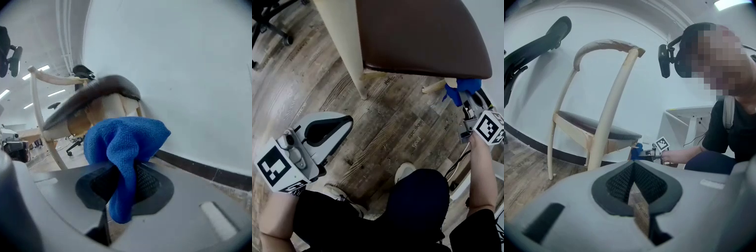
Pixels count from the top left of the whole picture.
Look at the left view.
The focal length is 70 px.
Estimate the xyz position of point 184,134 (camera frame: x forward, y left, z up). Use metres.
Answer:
(0.266, -0.245, -0.036)

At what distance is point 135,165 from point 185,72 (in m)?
0.307

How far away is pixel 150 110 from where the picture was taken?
15.20 inches

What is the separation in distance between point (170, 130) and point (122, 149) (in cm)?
32.4

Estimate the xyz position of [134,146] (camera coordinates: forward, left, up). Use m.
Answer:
(0.083, -0.009, -0.023)

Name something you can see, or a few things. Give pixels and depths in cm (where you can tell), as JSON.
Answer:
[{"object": "dark baseboard", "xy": [201, 170]}, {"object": "seat", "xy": [99, 96]}, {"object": "cloth", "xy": [121, 146], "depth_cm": 8.2}]

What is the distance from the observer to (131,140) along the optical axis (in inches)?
3.30

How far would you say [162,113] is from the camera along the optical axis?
13.01 inches

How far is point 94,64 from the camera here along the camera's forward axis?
0.920 meters

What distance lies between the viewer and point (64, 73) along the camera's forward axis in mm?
2635

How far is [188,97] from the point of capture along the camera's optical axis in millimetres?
205

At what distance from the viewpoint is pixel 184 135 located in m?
0.268

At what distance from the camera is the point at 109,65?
56.8 centimetres

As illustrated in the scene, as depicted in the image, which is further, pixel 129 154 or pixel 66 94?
pixel 66 94

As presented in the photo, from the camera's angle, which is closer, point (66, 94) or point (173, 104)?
point (173, 104)

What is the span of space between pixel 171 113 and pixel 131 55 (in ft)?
1.273

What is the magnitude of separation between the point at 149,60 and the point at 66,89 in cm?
589.7

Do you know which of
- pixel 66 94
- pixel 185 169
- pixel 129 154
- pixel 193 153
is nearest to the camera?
pixel 129 154
